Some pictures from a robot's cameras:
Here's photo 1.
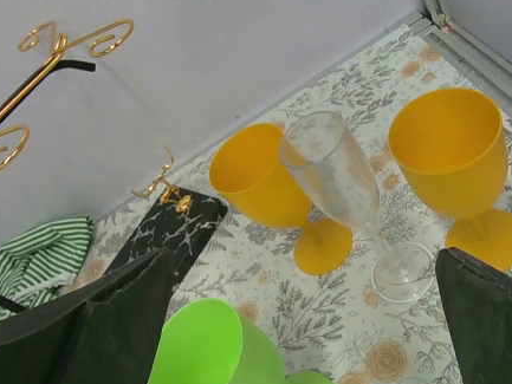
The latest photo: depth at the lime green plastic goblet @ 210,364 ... 375 mm
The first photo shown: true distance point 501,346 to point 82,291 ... 95 mm
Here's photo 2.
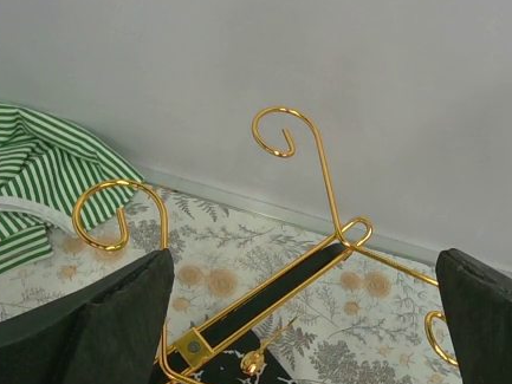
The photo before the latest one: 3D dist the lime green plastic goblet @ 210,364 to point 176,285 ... 261 mm
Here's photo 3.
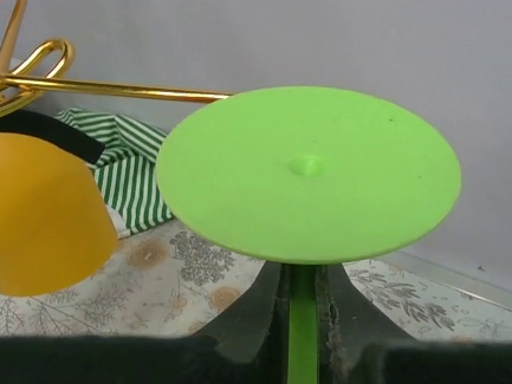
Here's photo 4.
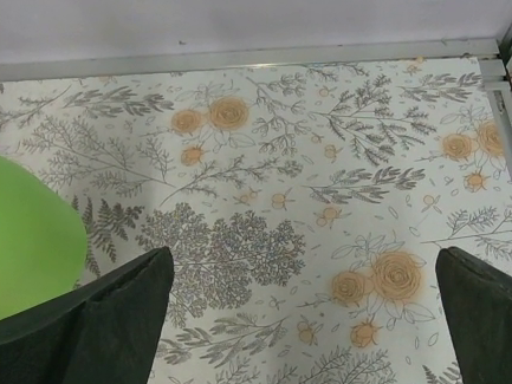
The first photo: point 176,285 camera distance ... 627 mm
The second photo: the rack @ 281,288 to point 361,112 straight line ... 280 mm
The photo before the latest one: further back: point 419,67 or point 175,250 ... Point 175,250
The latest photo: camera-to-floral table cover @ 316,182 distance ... 417 mm
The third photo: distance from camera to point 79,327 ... 427 mm
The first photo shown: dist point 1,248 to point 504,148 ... 842 mm
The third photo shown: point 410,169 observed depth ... 110 mm
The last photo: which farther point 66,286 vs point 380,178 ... Point 380,178
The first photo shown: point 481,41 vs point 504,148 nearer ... Point 504,148
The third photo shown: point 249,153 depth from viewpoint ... 115 mm
